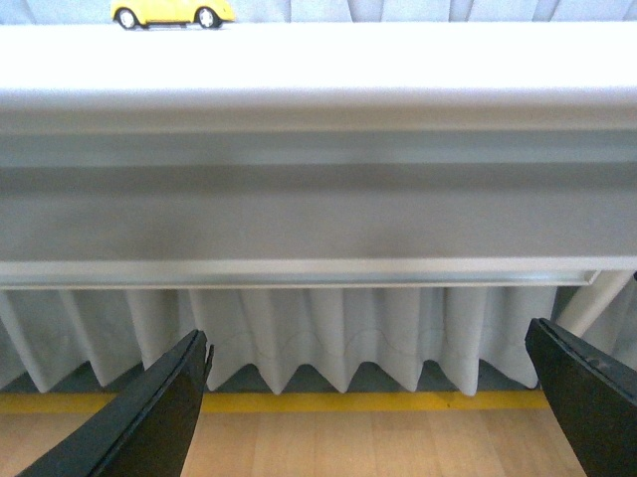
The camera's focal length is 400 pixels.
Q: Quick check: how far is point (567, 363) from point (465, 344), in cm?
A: 70.5 cm
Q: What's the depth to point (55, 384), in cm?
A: 72.3 cm
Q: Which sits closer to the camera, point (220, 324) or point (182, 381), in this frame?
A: point (182, 381)
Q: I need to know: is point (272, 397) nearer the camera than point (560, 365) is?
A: nope
